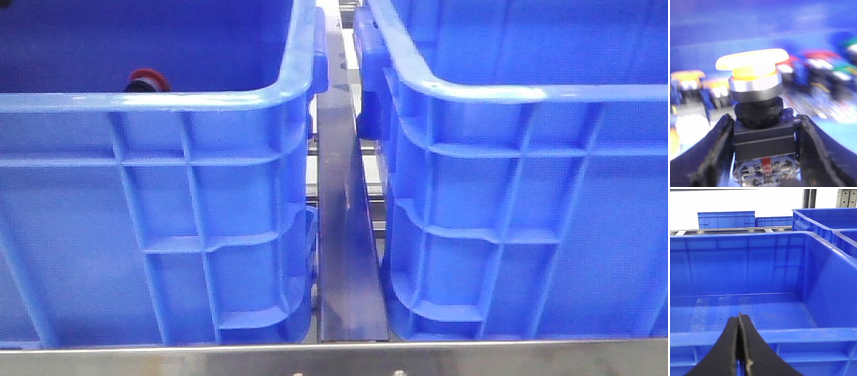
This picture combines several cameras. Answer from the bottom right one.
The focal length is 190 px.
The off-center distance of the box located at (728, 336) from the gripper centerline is 0.5 cm to the left.
